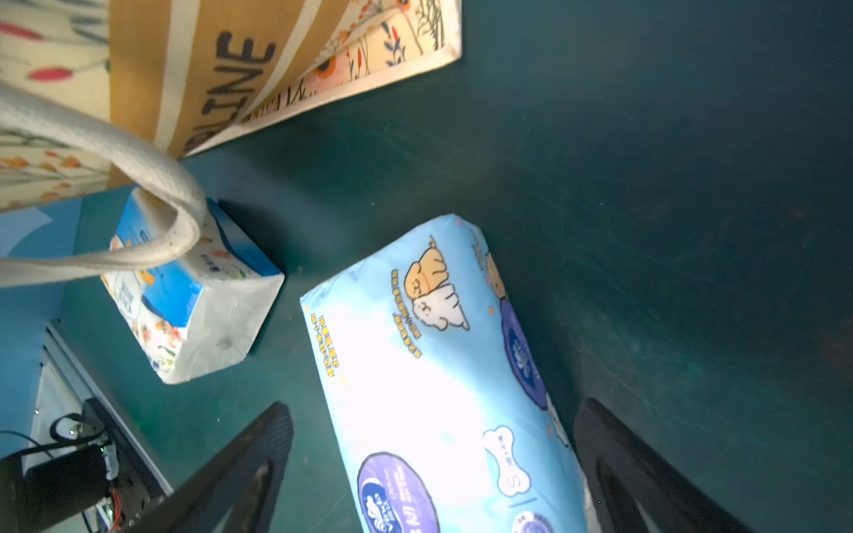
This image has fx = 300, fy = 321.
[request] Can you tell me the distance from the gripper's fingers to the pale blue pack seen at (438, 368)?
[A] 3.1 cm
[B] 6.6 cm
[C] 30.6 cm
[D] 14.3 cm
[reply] [A]
